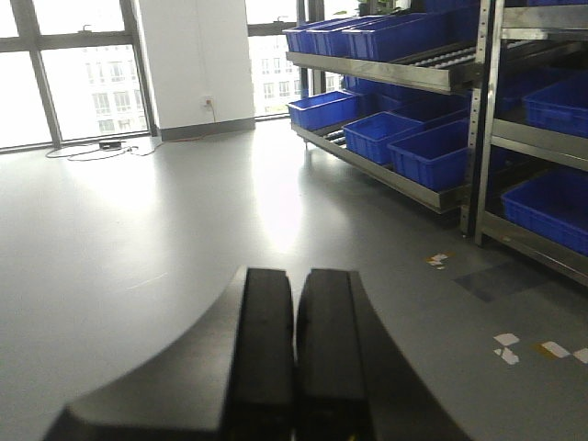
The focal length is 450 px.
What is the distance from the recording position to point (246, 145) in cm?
376.4

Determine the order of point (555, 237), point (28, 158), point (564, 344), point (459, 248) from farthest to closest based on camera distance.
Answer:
point (28, 158)
point (459, 248)
point (555, 237)
point (564, 344)

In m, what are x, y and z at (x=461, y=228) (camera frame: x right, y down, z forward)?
(0.808, 0.125, 2.062)

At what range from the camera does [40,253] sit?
7.193 ft

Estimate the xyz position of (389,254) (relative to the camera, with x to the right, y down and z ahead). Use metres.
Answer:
(0.453, 0.233, 1.943)

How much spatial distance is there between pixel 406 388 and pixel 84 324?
5.825 feet

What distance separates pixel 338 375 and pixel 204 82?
415.1cm

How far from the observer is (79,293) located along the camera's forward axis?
183.7 cm

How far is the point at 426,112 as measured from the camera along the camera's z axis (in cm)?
270.5

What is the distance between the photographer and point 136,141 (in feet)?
13.57

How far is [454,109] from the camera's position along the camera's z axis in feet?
8.67

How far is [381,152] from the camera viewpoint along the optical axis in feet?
7.77

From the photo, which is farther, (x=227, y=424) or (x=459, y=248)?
(x=459, y=248)

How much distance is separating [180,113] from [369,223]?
241.1cm

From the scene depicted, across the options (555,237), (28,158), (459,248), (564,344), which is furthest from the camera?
(28,158)

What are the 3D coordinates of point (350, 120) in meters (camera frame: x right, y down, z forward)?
(0.480, -0.572, 3.239)

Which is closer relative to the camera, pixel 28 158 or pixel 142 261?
pixel 142 261

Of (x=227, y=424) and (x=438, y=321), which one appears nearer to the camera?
(x=227, y=424)

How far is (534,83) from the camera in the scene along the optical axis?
6.020 ft

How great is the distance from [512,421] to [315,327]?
129.3 cm

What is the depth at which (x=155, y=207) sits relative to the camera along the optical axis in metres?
2.63

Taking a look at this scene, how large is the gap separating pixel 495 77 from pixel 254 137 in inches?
98.72

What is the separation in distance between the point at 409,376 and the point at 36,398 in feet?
5.06
